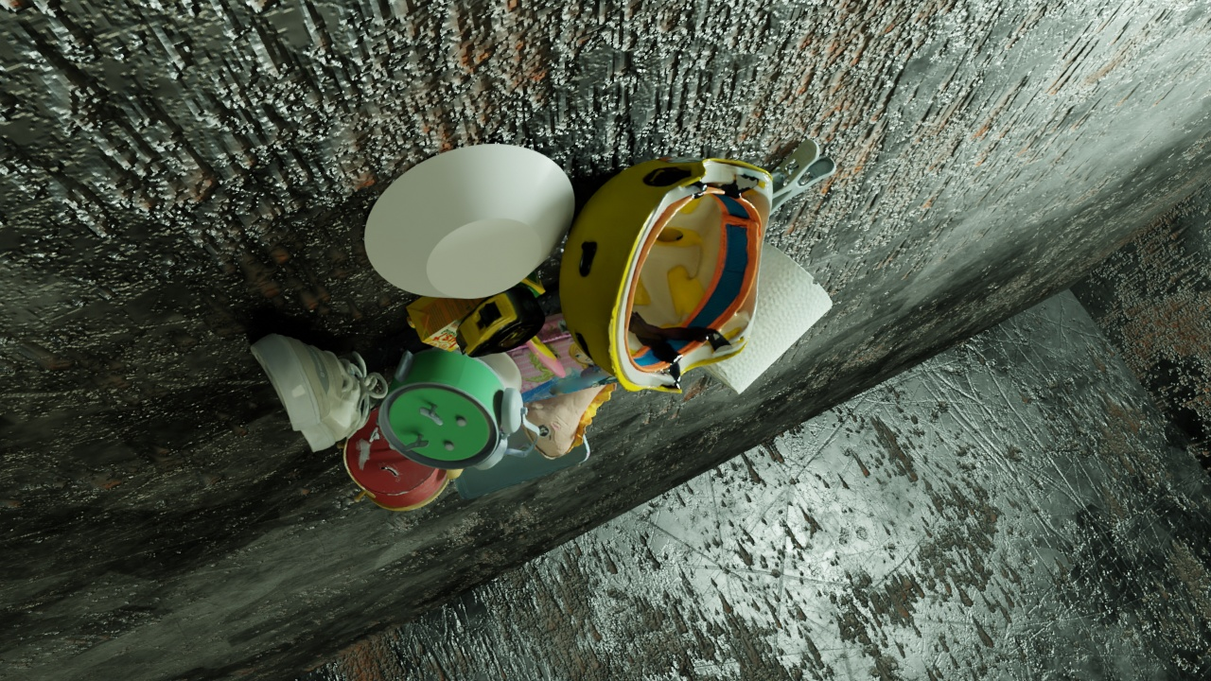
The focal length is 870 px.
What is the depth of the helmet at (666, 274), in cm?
78.6
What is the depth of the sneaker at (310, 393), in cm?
79.9
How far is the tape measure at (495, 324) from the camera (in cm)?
80.9
